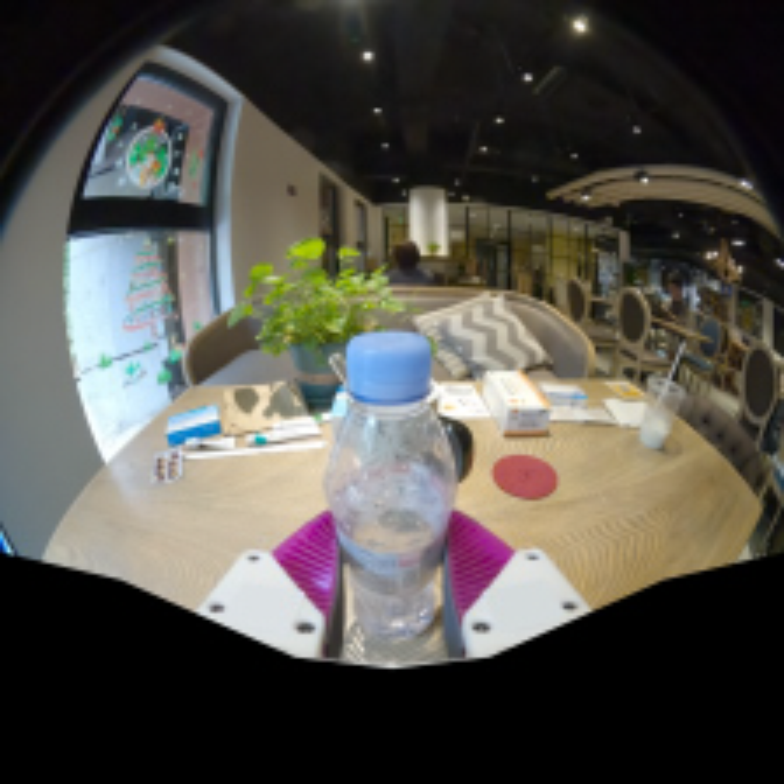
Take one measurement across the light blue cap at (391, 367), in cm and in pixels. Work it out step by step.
Real span ≈ 2.4 cm
Edge pixels: (348, 367), (428, 367)
Span in the image = 428 − 348 = 80 px
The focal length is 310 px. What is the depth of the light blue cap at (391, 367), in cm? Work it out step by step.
Depth = focal length × real span / span in the image = 310 × 2.4 / 80 = 9.3 cm
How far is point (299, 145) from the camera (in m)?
2.198
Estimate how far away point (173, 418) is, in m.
0.441
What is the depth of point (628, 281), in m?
4.543
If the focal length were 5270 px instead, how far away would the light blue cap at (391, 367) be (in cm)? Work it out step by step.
Depth = focal length × real span / span in the image = 5270 × 2.4 / 80 = 158.1 cm
